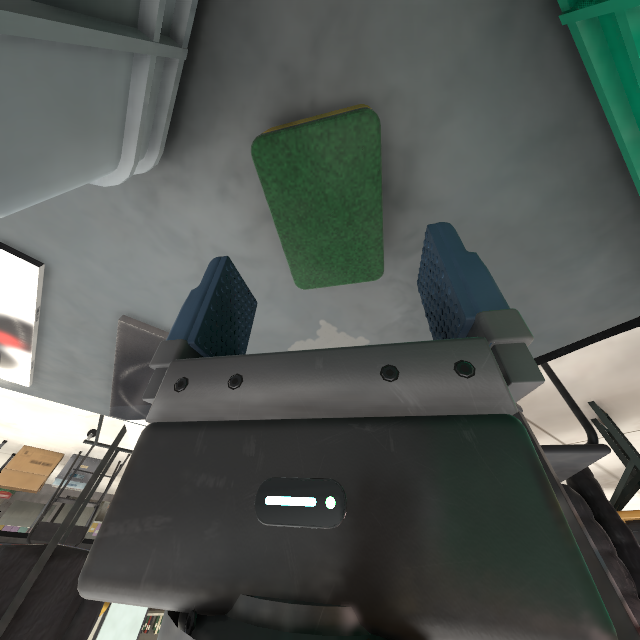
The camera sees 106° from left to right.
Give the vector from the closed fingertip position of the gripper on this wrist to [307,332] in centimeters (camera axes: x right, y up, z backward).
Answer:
(-1.7, -4.0, -13.2)

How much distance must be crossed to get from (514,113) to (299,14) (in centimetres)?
11.8

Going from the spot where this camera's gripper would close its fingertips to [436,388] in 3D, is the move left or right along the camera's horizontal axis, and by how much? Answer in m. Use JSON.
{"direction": "right", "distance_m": 0.024}

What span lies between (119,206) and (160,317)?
0.385ft

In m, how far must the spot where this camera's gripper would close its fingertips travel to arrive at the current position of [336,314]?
0.11

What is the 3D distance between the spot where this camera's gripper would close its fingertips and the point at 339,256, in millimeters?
35

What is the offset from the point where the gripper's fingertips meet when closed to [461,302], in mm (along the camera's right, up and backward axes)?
(42, -21, 50)

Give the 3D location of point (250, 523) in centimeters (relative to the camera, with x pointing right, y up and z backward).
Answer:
(-1.4, -4.1, -4.9)

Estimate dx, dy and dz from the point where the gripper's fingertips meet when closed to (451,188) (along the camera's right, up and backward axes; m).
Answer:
(0.081, 0.058, -0.026)

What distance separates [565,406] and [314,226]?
6.473 feet

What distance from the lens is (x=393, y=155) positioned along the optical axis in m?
0.14

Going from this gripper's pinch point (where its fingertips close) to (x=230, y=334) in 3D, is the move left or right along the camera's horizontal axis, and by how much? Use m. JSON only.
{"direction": "left", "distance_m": 0.047}

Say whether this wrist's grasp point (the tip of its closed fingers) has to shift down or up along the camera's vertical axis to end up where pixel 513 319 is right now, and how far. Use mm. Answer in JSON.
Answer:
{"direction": "down", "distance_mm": 26}

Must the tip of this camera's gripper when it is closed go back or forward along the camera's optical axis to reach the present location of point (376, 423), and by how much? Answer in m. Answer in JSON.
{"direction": "back", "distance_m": 0.073}

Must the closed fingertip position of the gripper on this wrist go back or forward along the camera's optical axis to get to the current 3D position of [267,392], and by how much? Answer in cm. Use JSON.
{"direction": "back", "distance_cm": 6.3}

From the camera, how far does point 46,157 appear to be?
8.2 cm

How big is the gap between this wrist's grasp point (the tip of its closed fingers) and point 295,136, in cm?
6.5

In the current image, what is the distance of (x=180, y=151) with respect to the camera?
0.15 meters

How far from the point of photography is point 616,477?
7.281ft

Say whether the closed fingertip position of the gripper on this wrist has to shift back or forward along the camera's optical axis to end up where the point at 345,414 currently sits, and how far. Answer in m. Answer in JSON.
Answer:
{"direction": "back", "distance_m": 0.070}
